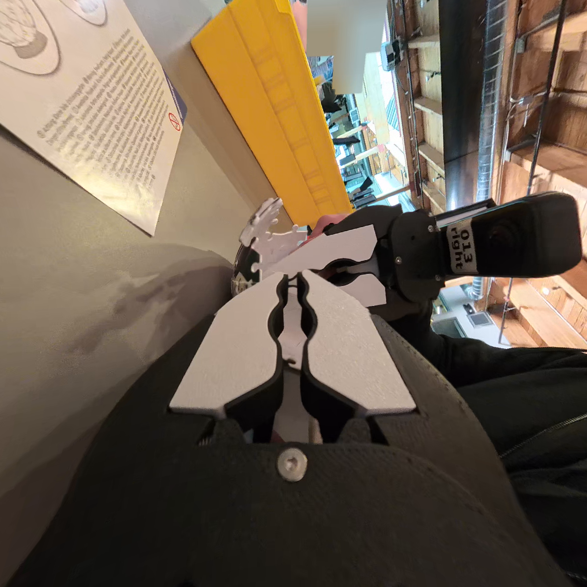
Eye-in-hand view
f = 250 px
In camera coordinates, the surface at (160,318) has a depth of 12 cm.
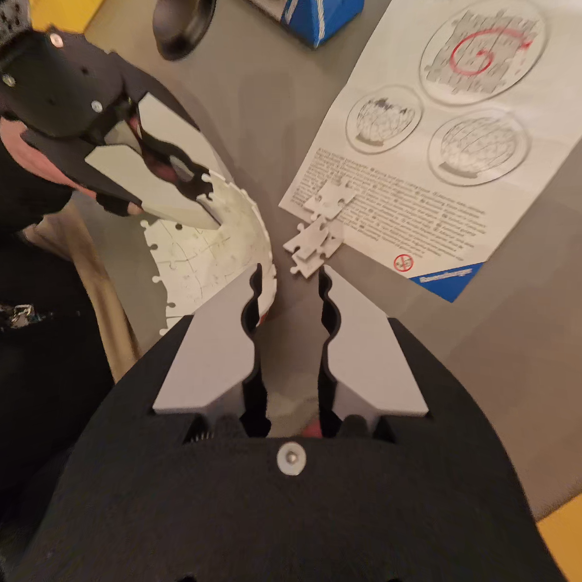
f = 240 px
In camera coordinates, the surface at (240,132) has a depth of 23 cm.
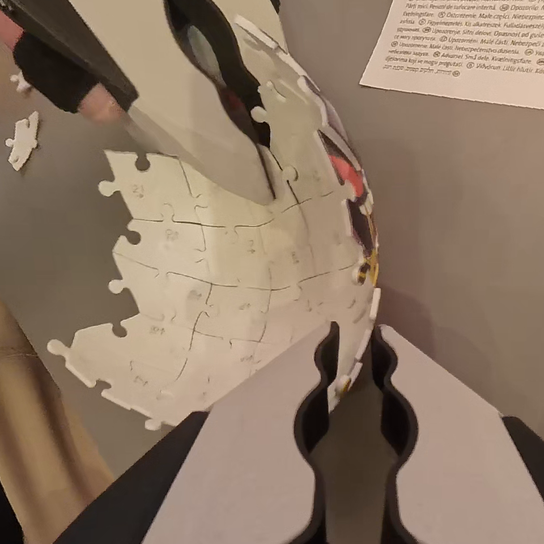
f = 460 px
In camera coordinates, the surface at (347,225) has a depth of 14 cm.
